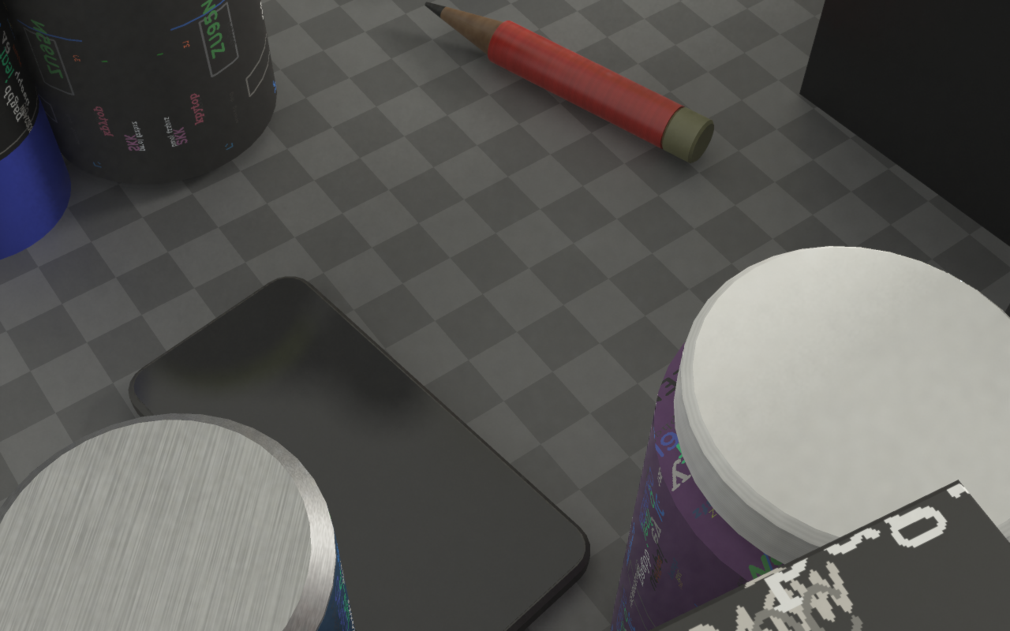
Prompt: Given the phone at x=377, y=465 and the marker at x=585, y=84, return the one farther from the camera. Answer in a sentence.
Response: Of the phone at x=377, y=465 and the marker at x=585, y=84, the camera is farther from the marker.

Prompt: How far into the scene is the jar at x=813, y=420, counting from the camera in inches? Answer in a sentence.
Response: Along the camera's viewing axis, the jar at x=813, y=420 is 9.0 in out.

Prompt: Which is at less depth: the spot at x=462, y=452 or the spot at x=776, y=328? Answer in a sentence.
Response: When the spot at x=462, y=452 and the spot at x=776, y=328 are compared by distance to the camera, the closer is the spot at x=776, y=328.

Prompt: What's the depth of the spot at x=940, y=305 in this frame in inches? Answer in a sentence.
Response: The distance from the camera to the spot at x=940, y=305 is 9.7 in.

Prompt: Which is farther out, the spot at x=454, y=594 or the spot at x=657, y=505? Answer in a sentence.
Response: Of the spot at x=454, y=594 and the spot at x=657, y=505, the more remote from the camera is the spot at x=454, y=594.

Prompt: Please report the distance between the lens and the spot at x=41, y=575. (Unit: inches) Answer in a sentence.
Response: From the look of it, the spot at x=41, y=575 is 8.7 in from the camera.

